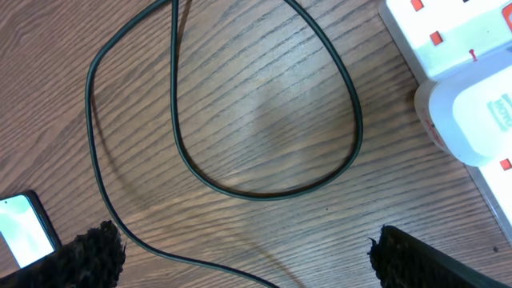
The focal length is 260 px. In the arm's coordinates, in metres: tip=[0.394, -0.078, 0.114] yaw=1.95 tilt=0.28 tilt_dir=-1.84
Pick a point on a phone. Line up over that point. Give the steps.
Phone: pixel (29, 239)
Going straight down, the gripper lands at: (287, 149)
Error right in the image ≈ -0.298 m
Error up in the image ≈ -0.132 m
Image right, in the arm's axes = (cos(yaw), sin(yaw)) = (cos(1.95), sin(1.95)) = (-0.370, 0.929)
Image up, in the arm's axes = (-sin(yaw), cos(yaw)) = (-0.929, -0.370)
Move = error right · image right + error up · image up = -0.298 · (-0.370, 0.929) + (-0.132) · (-0.929, -0.370) = (0.233, -0.228) m
Goal = tip + move = (0.394, -0.078) + (0.233, -0.228) = (0.627, -0.306) m
Distance to move = √(0.233² + (-0.228)²) = 0.326 m
Lined up already (within 0.02 m)? 0.326 ≥ 0.02, so no
